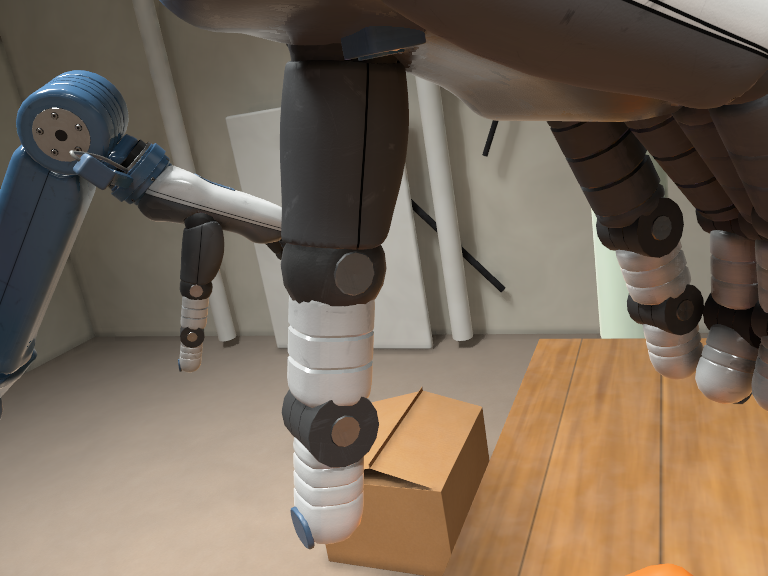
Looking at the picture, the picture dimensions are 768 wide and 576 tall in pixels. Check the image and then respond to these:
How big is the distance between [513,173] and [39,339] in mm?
2994

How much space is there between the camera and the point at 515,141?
9.644 feet

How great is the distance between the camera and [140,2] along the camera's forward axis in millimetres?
3190

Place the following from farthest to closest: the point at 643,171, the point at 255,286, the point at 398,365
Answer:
1. the point at 255,286
2. the point at 398,365
3. the point at 643,171

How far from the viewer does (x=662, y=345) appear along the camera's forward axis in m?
0.26

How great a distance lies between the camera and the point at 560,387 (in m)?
1.07

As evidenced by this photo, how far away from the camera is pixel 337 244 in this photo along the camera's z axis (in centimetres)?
18.5

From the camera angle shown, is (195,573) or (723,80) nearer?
(723,80)

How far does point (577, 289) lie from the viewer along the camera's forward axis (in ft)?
10.04

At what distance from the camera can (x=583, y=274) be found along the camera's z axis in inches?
119.09

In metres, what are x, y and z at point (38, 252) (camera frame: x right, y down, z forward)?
(-0.335, -0.034, 0.636)

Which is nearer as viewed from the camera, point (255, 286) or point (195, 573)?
point (195, 573)

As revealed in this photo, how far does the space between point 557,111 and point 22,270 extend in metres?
0.62

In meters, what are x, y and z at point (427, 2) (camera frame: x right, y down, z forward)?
(0.008, -0.053, 0.122)

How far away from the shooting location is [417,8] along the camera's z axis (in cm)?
12.4

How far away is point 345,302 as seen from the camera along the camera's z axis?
191 millimetres

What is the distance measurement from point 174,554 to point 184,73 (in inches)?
96.64

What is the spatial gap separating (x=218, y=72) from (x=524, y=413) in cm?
290.7

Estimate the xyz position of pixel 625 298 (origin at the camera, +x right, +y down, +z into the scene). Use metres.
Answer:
(0.596, 0.026, 1.618)

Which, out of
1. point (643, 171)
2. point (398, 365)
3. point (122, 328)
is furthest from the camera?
point (122, 328)

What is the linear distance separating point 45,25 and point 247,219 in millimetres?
3795

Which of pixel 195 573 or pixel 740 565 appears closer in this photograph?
pixel 740 565

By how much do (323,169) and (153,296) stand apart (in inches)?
162.83
